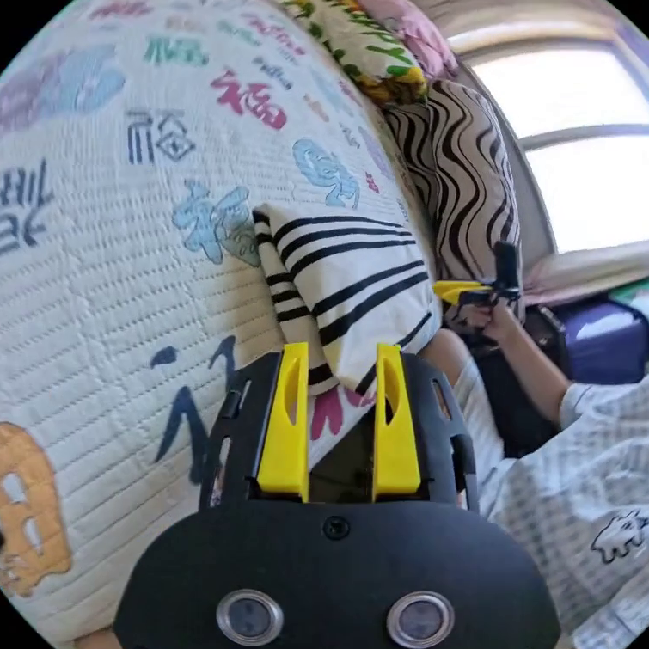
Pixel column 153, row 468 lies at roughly one hundred five millimetres from the camera.
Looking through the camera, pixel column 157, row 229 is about one hundred thirty-seven millimetres away.
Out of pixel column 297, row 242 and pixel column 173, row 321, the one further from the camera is pixel column 297, row 242.
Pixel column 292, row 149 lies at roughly two hundred sixty-two millimetres from the camera.
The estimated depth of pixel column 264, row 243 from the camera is one hundred ninety-three millimetres.
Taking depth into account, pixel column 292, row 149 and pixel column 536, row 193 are one thousand two hundred thirty-three millimetres apart.
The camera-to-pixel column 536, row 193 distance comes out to seven hundred seventy-three millimetres.
